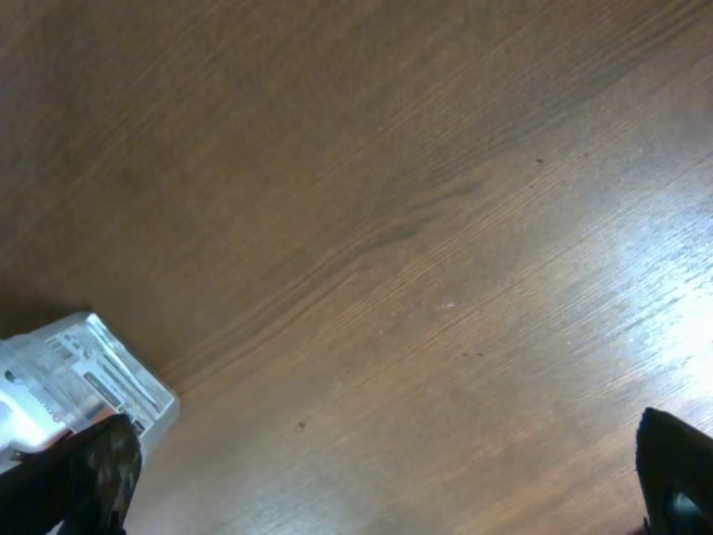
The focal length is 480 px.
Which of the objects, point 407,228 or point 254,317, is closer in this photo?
point 407,228

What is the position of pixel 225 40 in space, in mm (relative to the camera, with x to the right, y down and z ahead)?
(-89, -153, 326)

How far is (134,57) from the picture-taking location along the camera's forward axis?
33.5 cm

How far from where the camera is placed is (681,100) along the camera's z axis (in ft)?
1.01

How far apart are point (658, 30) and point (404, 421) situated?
32.5 cm

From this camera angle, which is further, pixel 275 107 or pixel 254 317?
pixel 254 317

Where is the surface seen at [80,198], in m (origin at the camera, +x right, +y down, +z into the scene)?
(-0.205, -0.051, 0.363)

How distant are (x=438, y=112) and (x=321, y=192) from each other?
3.85 inches

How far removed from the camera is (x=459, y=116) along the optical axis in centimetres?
32.3

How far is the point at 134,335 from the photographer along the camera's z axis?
15.19 inches

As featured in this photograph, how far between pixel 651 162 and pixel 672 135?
0.069ft

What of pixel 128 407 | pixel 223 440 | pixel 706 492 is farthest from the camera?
pixel 223 440

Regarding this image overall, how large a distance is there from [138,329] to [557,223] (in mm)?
327

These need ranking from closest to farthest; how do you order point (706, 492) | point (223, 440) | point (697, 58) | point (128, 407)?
point (706, 492) < point (697, 58) < point (128, 407) < point (223, 440)

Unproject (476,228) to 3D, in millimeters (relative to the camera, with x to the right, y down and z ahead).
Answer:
(85, -28, 340)

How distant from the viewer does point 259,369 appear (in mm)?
383

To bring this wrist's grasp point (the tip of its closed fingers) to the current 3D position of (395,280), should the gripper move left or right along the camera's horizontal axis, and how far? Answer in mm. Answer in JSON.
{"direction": "right", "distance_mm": 27}

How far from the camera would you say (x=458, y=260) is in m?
0.35

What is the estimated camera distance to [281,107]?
0.33 metres

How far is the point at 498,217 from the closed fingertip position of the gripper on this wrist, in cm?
27.0

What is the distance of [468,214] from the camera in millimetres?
338

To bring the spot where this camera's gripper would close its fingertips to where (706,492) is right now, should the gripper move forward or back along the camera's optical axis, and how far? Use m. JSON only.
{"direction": "back", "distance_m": 0.028}

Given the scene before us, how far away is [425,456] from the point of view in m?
0.39

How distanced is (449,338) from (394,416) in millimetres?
79

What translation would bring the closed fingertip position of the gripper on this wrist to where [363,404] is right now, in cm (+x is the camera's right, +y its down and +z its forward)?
(0.3, 7.4, 28.7)

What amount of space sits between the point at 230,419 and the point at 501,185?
0.918ft

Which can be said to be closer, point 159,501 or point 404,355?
point 404,355
